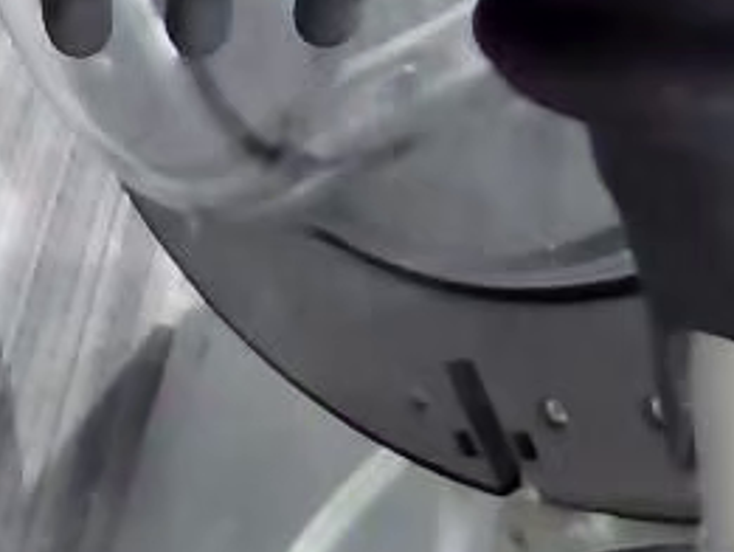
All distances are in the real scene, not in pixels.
Query: Tell me how far it is between pixel [52, 328] and pixel [243, 522]. Round it. Tell me briefly.
Result: Around 21 cm.
Query: depth from camera for pixel [111, 519]
Round it. Answer in a sentence.
Result: It's roughly 61 cm from the lens.
Query: what depth is pixel [243, 522] at
Round it. Answer in a sentence.
Result: That's 48 cm.
Query: Looking at this photo, what's the depth of pixel [347, 392]? Round it. Tell me briefly.
Result: Approximately 37 cm.
